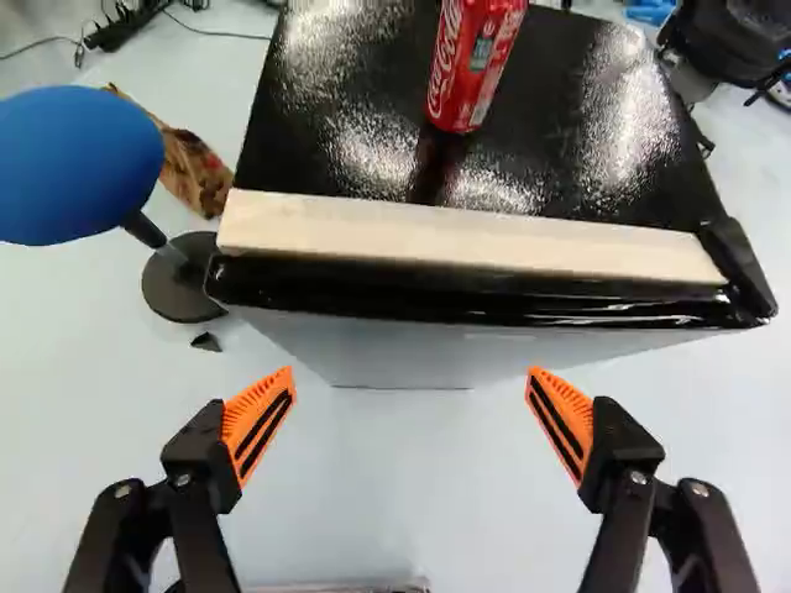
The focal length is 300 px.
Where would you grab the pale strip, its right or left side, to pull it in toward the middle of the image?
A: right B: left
A
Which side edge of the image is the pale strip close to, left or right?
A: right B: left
B
